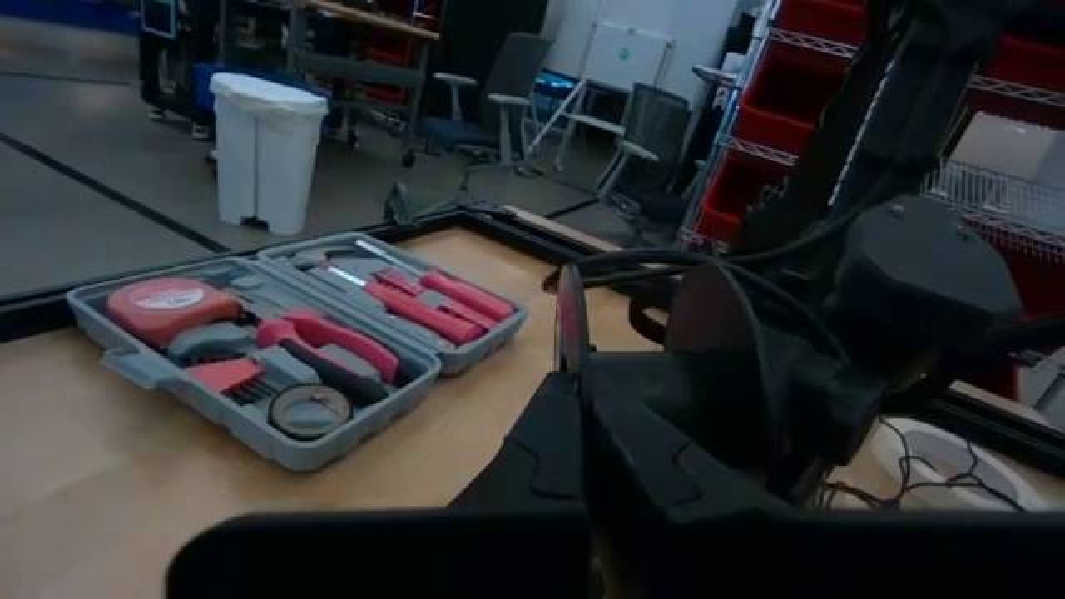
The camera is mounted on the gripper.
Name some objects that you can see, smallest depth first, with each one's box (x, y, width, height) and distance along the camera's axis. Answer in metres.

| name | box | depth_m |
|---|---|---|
| black tape roll | [268, 384, 86, 57] | 0.302 |
| gray tool case | [67, 258, 374, 213] | 0.395 |
| red screwdriver | [323, 263, 161, 83] | 0.402 |
| gray tool case | [258, 233, 270, 143] | 0.443 |
| red screwdriver | [356, 240, 158, 81] | 0.455 |
| white round spool | [872, 418, 178, 93] | 0.458 |
| red storage bin | [983, 35, 82, 58] | 1.367 |
| white trash can | [210, 73, 118, 162] | 2.228 |
| office chair | [419, 33, 132, 160] | 2.919 |
| office chair | [597, 83, 94, 153] | 3.162 |
| whiteboard easel | [528, 20, 146, 151] | 4.584 |

